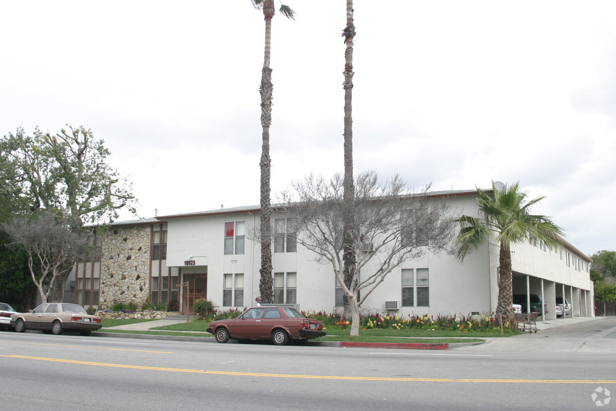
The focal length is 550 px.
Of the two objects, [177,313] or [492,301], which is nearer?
[492,301]

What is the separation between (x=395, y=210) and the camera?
20.6m

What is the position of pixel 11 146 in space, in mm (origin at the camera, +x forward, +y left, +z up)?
(33219, 17982, 3581)

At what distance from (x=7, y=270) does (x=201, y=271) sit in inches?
478

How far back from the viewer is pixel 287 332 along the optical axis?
1786 cm

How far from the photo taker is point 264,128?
25984 mm

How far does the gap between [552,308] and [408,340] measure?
793 inches

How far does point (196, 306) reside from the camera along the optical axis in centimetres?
2984

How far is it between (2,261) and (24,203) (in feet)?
12.8

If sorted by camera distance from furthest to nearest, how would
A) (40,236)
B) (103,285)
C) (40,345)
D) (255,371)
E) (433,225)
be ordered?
1. (103,285)
2. (40,236)
3. (433,225)
4. (40,345)
5. (255,371)

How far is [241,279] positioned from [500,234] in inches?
556

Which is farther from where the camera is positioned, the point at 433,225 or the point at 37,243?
the point at 37,243

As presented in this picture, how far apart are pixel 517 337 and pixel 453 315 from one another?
14.7ft

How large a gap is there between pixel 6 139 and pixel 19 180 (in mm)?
2547

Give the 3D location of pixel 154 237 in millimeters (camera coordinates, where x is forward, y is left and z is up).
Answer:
(34562, 9660, -2004)

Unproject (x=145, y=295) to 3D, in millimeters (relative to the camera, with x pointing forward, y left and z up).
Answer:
(33906, 10029, -5560)

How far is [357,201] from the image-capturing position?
20453 mm

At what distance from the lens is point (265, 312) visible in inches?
730

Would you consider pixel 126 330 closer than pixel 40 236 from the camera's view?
Yes

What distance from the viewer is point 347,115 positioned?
2444 cm

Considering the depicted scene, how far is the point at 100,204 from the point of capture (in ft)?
112

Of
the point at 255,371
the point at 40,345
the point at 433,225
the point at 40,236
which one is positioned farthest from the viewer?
the point at 40,236

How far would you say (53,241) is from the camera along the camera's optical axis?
3045 centimetres
